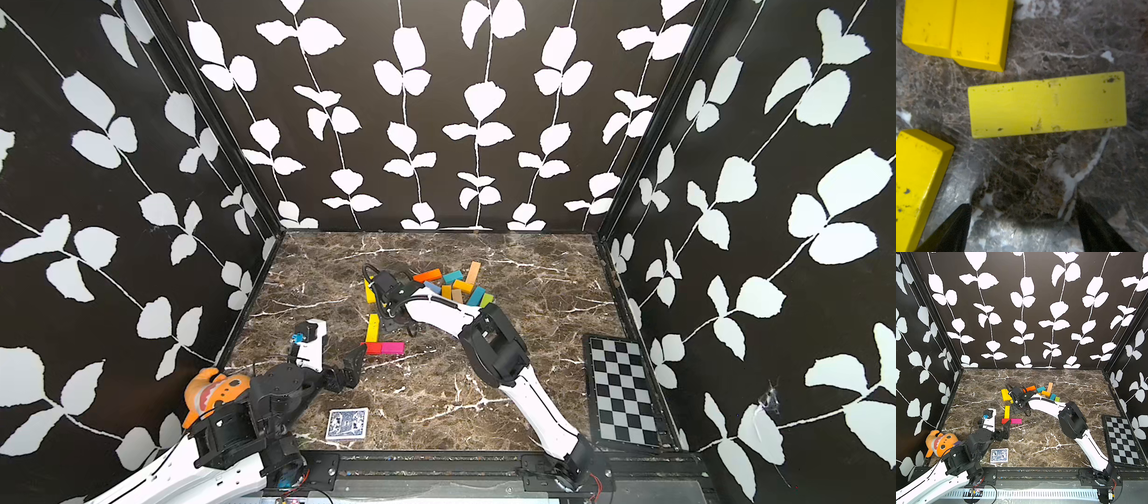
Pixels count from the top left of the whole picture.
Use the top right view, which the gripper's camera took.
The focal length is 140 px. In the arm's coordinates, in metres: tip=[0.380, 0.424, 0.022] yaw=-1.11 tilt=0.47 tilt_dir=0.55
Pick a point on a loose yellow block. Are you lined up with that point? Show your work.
Loose yellow block: pixel (1047, 104)
Spot straight below the gripper: (1022, 207)
Error right in the image ≈ 0.015 m
Error up in the image ≈ 0.063 m
Image right, in the arm's axes = (cos(yaw), sin(yaw)) = (cos(-1.11), sin(-1.11)) = (0.445, -0.896)
Image up, in the arm's axes = (-sin(yaw), cos(yaw)) = (0.896, 0.445)
Move = error right · image right + error up · image up = 0.015 · (0.445, -0.896) + 0.063 · (0.896, 0.445) = (0.063, 0.015) m
Target = tip + move = (0.380, 0.424) + (0.063, 0.015) = (0.443, 0.439) m
Length of the move = √(0.063² + 0.015²) = 0.065 m
Lined up (within 0.02 m)? 0.065 ≥ 0.02, so no
